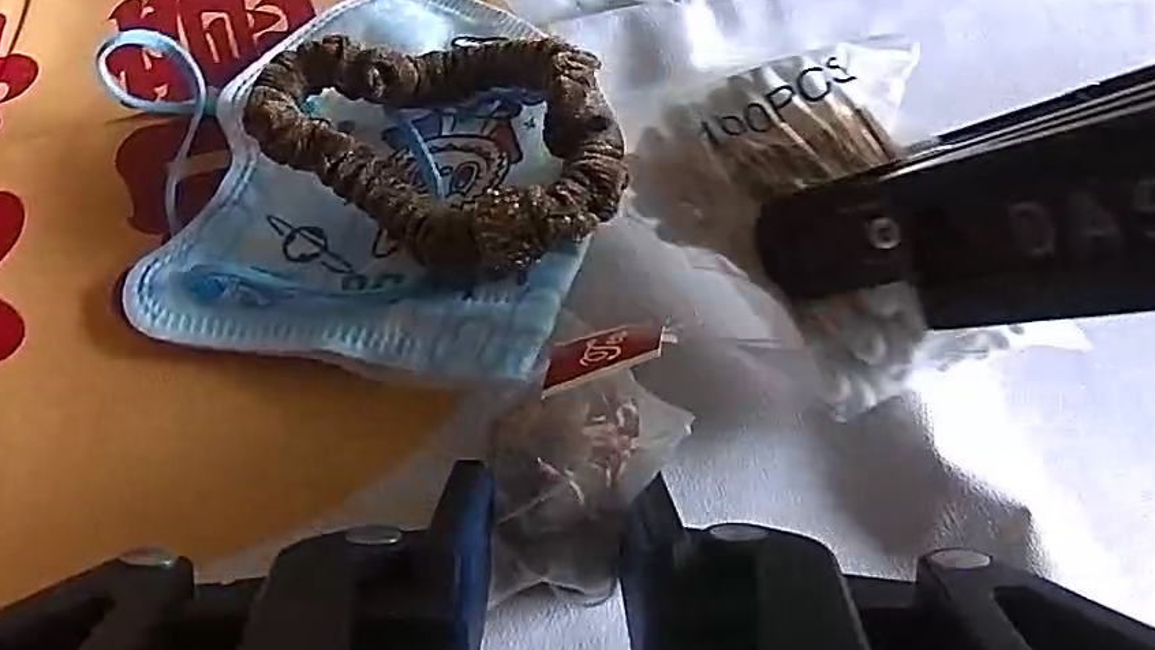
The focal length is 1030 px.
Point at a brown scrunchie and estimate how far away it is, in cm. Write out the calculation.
Pixel: (505, 228)
Edge pixels: (266, 156), (624, 159)
Size in pixels = sqrt((624 - 266)^2 + (159 - 156)^2) = 358 px
Physical size ≈ 7.0 cm
Depth = focal length * physical size / size in pixels = 1030 * 7.0 / 358 = 20.1 cm
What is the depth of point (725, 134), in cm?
18.8
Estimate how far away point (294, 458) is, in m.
0.18
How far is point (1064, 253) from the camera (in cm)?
9.6
